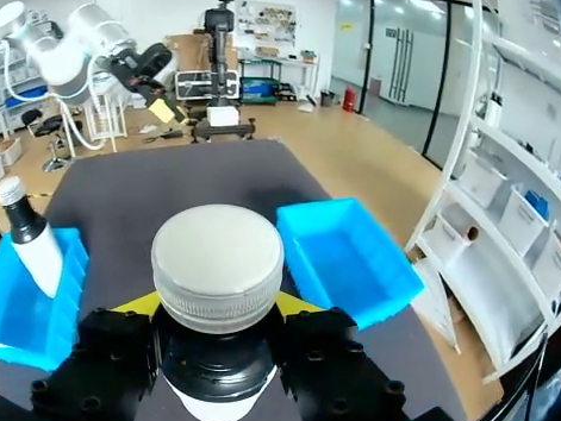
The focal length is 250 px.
line length the cap at [217, 261] to the point at [310, 60] ... 5103 millimeters
the cap at [217, 261] range from camera ... 75 millimeters
d(the point at [270, 175], the point at [249, 148]) ... 165 millimeters
straight-line distance the point at [122, 259] to the point at [247, 307] ... 387 millimeters
3D dist the point at [399, 173] to the point at [92, 246] ... 2818 millimeters
depth of the point at [249, 148] ... 760 millimeters
the point at [310, 60] observed depth ... 4227 millimeters
